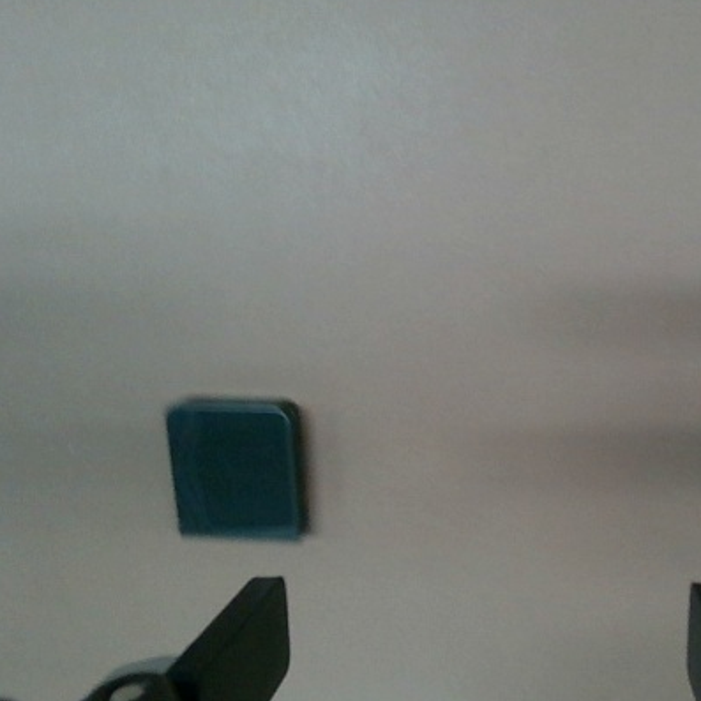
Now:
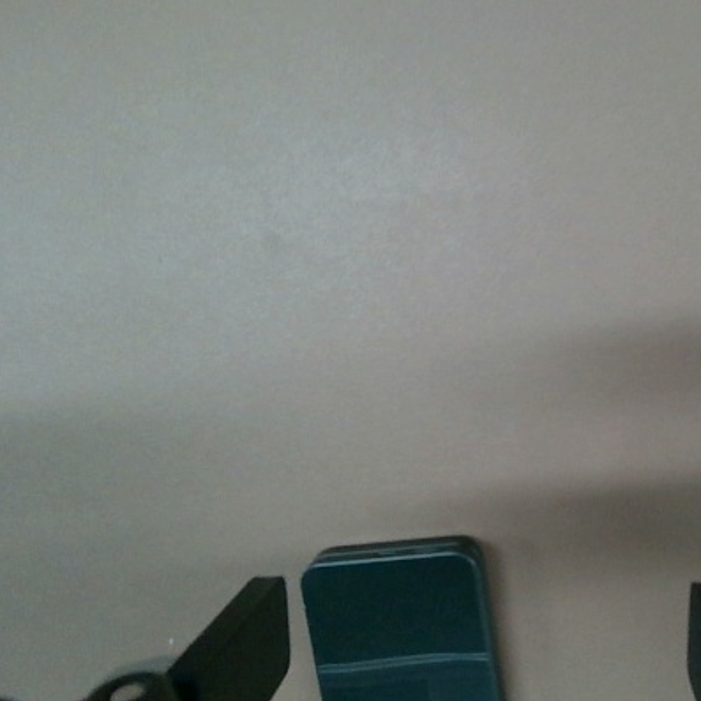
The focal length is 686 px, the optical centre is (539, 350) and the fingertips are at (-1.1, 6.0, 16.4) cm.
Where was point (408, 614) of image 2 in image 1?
[239, 449]
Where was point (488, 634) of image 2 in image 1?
[293, 471]
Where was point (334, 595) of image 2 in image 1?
[188, 430]
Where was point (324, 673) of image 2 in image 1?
[177, 480]
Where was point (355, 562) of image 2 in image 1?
[206, 410]
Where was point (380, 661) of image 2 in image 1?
[217, 479]
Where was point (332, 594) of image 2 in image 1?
[187, 428]
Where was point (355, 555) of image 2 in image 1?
[208, 406]
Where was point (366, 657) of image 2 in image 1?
[208, 475]
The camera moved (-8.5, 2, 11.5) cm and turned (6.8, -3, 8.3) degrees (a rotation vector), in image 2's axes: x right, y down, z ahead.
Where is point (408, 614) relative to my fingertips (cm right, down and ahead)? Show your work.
Same point in image 1: (239, 449)
Lens distortion: small
Without the rotation = (239, 449) rotated by (-6.8, 3, -8.3) degrees = (296, 571)
Shift in x = 296 - 408 = -112 px
Pixels from centre = 296 - 539 = -243 px
Depth = (focal length × move right - pixels from centre × move ahead) / shift = (686 × (-8.5) - (-243) × 11.5) / (-112) = (-5831 - (-2794.5)) / (-112) = -3036.5 / (-112) = 27.1 cm
Right of the camera = (x - centre x) × depth / focal length = (408 - 539) × 27.1 / 686 = -5.2 cm
Down from the camera = (y - centre y) × depth / focal length = (614 - 350) × 27.1 / 686 = 10.4 cm
Offset = (right, down, depth) - fingertips = (-5.2, 10.4, 27.1) - (-1.1, 6.0, 16.4) = (-4.1, 4.4, 10.7) cm
Between the fingers? no
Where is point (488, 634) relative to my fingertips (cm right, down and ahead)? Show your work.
Same point in image 1: (293, 471)
Lens distortion: small
Without the rotation = (293, 471) rotated by (-6.8, 3, -8.3) degrees = (352, 587)
Shift in x = 352 - 488 = -136 px
Pixels from centre = 352 - 539 = -187 px
Depth = (focal length × move right - pixels from centre × move ahead) / shift = (686 × (-8.5) - (-187) × 11.5) / (-136) = (-5831 - (-2150.5)) / (-136) = -3680.5 / (-136) = 27.1 cm
Right of the camera = (x - centre x) × depth / focal length = (488 - 539) × 27.1 / 686 = -2.0 cm
Down from the camera = (y - centre y) × depth / focal length = (634 - 350) × 27.1 / 686 = 11.2 cm
Offset = (right, down, depth) - fingertips = (-2.0, 11.2, 27.1) - (-1.1, 6.0, 16.4) = (-0.9, 5.2, 10.7) cm
Between the fingers? no
